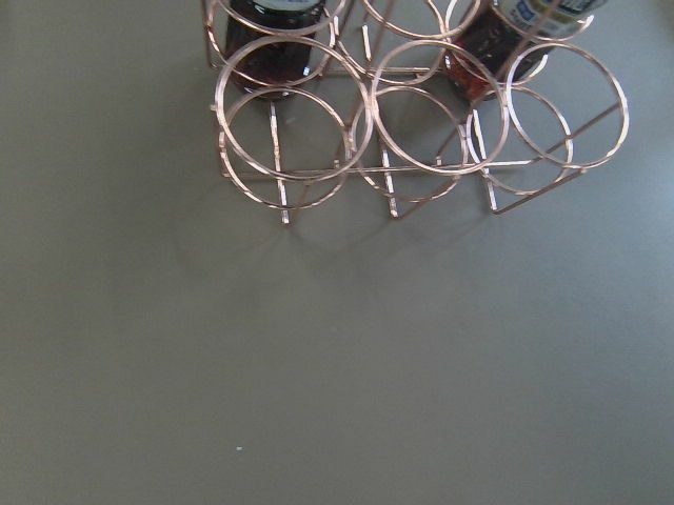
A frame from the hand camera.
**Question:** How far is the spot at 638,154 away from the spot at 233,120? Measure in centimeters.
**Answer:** 37.2

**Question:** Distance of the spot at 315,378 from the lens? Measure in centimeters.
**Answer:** 36.0

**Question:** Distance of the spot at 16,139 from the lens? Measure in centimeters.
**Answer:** 34.5

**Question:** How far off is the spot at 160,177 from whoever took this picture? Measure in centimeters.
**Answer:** 36.2

